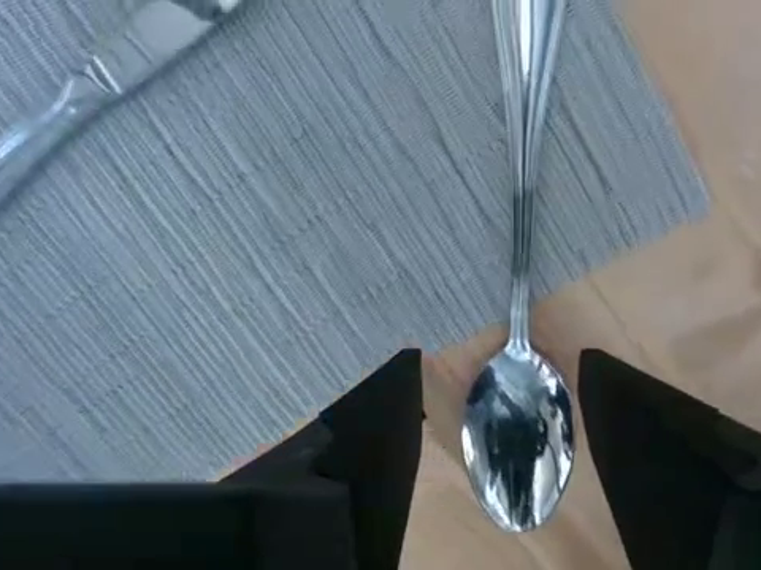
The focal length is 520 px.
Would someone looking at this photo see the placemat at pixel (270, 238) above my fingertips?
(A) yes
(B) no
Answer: (A) yes
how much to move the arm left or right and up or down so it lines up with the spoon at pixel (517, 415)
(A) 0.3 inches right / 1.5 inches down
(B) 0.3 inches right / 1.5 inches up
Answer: (A) 0.3 inches right / 1.5 inches down
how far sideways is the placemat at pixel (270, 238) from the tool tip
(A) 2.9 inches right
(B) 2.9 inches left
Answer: (B) 2.9 inches left
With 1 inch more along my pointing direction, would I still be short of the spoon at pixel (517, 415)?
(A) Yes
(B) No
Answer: (A) Yes
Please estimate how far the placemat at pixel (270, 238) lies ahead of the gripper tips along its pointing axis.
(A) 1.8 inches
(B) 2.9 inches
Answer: (B) 2.9 inches
